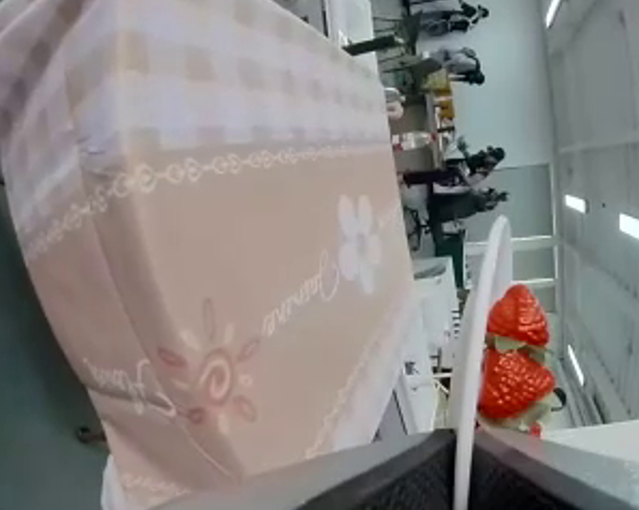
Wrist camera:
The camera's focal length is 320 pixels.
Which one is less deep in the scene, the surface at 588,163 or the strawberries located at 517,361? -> the strawberries located at 517,361
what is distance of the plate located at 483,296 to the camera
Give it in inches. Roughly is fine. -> approx. 4 inches
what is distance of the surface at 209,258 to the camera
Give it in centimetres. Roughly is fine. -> approx. 29 centimetres
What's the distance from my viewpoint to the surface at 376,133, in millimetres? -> approx. 676 millimetres
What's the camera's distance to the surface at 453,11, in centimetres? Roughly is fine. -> approx. 397 centimetres
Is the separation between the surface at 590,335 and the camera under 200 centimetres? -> no
